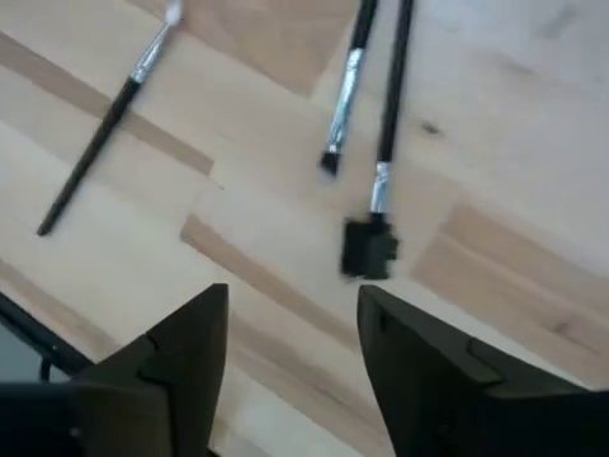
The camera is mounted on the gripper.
| Cam-frame fingertip up/down to face the slim brush at (x=348, y=86) | up |
| L/R of the slim brush at (x=348, y=86) w.r.t. gripper | right |
| the slim brush at (x=348, y=86) ahead of fingertips along the gripper's axis (cm) | 8.2 |
